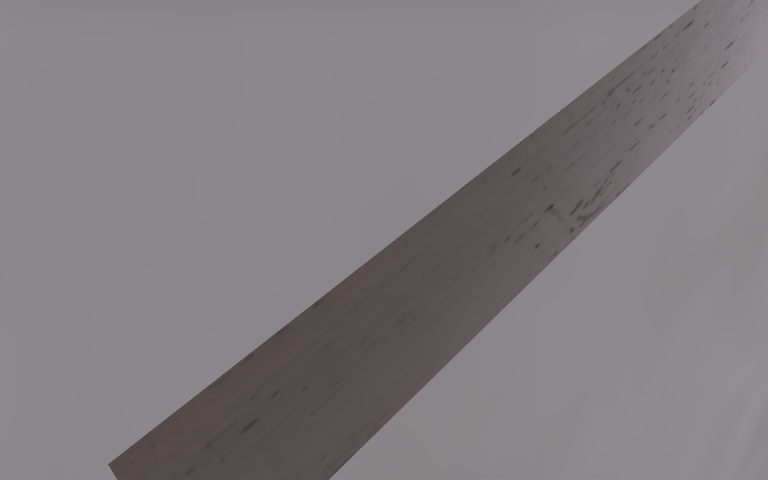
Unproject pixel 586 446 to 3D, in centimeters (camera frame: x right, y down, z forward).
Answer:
(16.3, 16.6, 58.0)

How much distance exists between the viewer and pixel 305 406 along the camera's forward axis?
30.2 cm

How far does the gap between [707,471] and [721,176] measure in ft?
1.745

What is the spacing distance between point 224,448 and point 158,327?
0.066 m

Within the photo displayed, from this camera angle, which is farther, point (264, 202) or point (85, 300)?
point (264, 202)

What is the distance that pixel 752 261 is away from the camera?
0.801 metres

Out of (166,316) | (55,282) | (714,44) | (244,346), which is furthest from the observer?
(714,44)

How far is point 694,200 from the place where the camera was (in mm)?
590

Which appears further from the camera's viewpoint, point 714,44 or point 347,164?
point 714,44

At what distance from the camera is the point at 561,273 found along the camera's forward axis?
446 millimetres

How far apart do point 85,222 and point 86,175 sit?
14 millimetres

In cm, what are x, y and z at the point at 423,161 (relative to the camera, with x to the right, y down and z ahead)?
(1.7, -3.4, 31.0)

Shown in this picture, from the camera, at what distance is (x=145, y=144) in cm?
21.1

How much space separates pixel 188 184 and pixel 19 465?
0.097 meters

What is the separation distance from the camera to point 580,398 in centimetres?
53.7

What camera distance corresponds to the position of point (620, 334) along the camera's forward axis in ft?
1.831

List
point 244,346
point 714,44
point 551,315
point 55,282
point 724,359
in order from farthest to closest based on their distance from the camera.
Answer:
point 724,359, point 714,44, point 551,315, point 244,346, point 55,282

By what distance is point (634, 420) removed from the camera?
2.149ft

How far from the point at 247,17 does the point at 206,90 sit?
0.026m

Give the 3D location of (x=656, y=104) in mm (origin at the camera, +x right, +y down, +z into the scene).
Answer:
(180, -89, 474)

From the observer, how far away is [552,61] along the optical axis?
36.2 centimetres
